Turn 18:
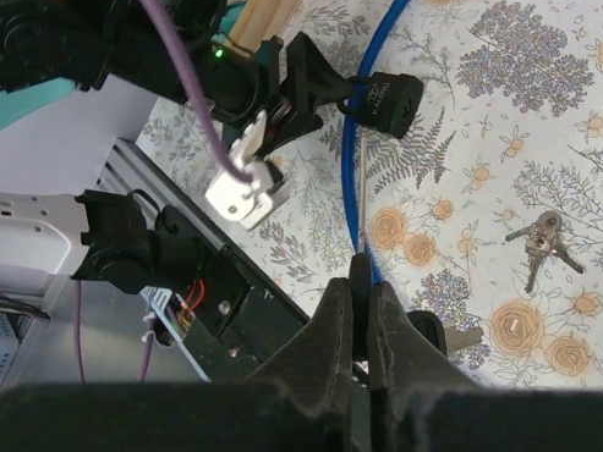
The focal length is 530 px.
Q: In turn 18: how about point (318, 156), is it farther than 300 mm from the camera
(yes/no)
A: yes
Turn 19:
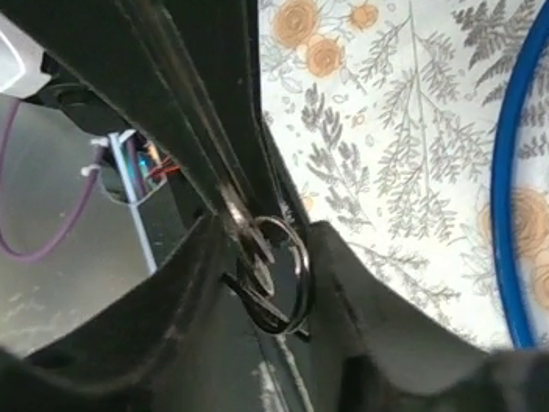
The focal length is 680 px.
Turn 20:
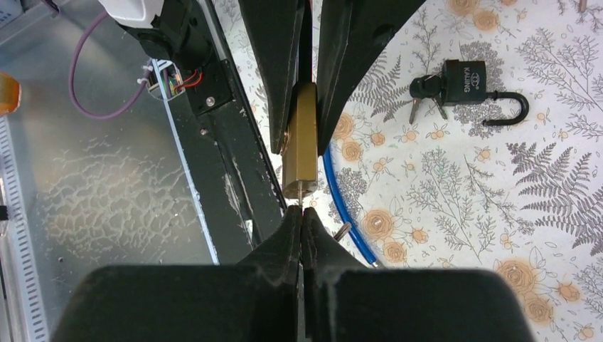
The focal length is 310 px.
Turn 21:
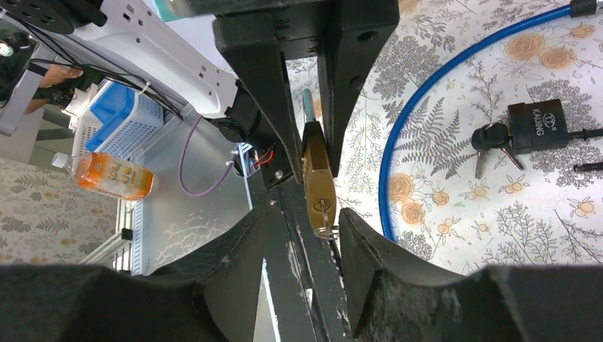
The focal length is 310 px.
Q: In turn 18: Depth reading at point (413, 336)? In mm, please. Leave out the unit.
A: 96
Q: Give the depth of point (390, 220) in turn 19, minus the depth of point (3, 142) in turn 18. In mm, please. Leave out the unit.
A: -337
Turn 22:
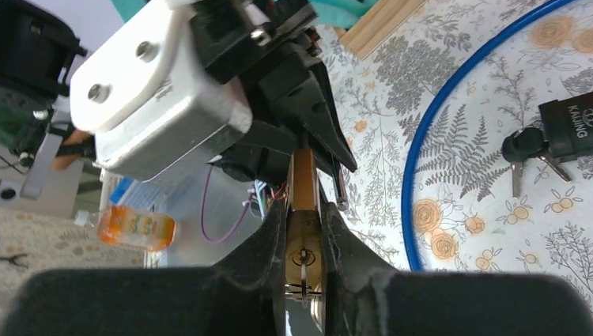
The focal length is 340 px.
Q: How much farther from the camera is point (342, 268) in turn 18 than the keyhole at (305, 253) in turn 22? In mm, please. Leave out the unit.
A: 371
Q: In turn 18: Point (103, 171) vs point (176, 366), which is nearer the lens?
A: point (176, 366)
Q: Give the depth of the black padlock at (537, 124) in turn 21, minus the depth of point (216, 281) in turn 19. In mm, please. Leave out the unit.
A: 222
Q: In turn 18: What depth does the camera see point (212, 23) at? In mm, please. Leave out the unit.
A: 373
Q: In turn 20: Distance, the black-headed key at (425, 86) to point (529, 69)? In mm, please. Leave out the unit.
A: 134
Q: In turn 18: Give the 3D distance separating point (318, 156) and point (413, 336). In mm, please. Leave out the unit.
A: 464
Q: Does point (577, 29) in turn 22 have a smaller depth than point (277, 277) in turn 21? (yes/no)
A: yes
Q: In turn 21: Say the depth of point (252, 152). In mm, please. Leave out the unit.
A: 610
